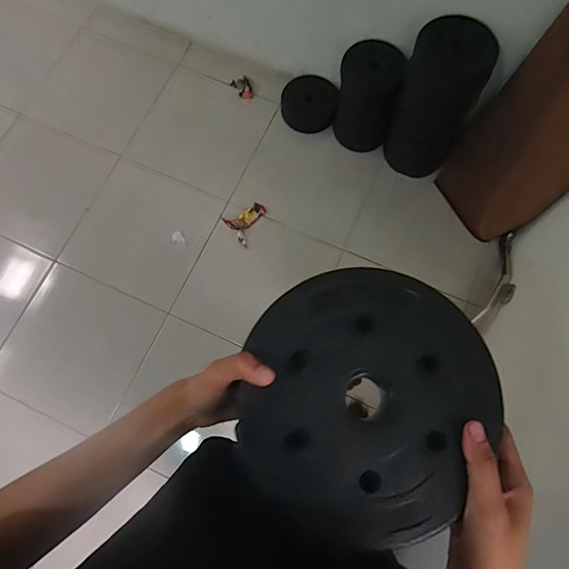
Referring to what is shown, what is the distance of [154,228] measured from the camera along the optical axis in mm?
1413

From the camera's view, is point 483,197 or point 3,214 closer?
point 483,197

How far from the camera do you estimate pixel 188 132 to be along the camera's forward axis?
1475 millimetres

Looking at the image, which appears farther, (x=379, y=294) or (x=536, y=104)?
(x=536, y=104)

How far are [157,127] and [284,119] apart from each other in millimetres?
438

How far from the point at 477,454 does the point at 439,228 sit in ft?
3.811

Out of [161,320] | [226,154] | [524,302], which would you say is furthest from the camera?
[226,154]

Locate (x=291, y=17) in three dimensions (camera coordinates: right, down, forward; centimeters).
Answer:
(2.2, -82.9, 133.1)

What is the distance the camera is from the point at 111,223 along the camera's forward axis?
142.2 centimetres

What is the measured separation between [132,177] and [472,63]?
106.7 centimetres

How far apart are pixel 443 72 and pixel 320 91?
1.325 feet

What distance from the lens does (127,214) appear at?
143.0 centimetres

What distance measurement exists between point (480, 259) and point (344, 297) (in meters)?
1.107

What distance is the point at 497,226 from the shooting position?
1.254m

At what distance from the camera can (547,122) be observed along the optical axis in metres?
1.011

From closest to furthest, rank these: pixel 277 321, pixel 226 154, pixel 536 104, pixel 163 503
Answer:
pixel 277 321 < pixel 163 503 < pixel 536 104 < pixel 226 154

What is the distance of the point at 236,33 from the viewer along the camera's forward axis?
1447mm

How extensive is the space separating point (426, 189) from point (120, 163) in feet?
3.334

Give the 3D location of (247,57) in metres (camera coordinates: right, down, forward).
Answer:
(-0.129, -0.782, 1.475)

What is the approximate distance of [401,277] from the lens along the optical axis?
0.998 ft

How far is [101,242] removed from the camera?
56.18 inches

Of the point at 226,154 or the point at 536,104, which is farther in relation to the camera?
the point at 226,154

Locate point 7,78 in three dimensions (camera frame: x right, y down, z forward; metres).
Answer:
(-1.177, -0.874, 1.822)
